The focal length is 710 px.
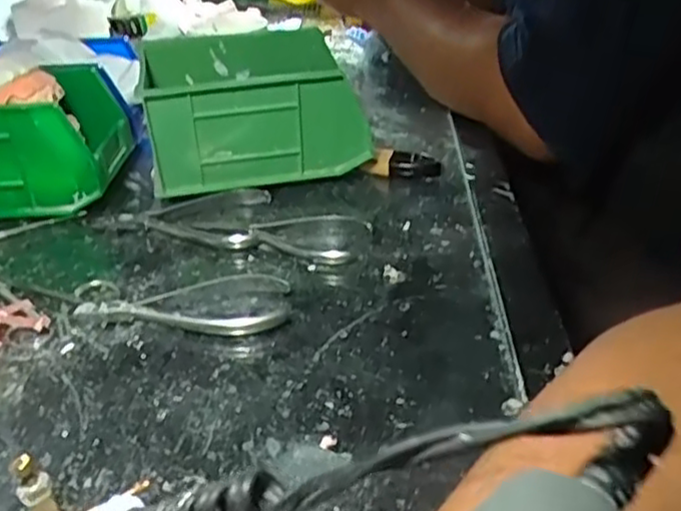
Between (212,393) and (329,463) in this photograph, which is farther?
(212,393)

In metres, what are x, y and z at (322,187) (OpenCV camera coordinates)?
(-0.014, -0.054, 0.566)

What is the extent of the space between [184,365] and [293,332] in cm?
6.4

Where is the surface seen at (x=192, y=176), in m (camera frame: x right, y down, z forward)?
(-0.113, -0.060, 0.545)

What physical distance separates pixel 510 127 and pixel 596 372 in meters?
0.503

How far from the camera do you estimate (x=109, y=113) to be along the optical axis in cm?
59.0

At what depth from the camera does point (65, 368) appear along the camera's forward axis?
38.4 cm

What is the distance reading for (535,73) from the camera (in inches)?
27.57

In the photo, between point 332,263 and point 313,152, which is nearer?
point 332,263

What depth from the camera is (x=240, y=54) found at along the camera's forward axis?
586 mm

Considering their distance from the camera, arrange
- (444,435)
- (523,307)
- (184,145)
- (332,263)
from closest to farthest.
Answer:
(444,435) → (523,307) → (332,263) → (184,145)

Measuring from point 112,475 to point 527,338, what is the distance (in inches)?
8.76

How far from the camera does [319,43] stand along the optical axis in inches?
23.76

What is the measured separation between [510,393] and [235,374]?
0.141 m

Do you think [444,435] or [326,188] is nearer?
[444,435]

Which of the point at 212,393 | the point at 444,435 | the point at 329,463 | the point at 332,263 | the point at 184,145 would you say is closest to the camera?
the point at 444,435

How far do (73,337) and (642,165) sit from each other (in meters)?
0.544

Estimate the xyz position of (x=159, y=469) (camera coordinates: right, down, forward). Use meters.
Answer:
(-0.081, 0.095, 0.319)

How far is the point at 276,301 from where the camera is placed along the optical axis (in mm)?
436

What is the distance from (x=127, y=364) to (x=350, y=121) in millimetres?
262

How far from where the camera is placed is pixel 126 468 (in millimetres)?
321

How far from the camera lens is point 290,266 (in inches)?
18.44

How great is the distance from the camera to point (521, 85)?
2.481 ft
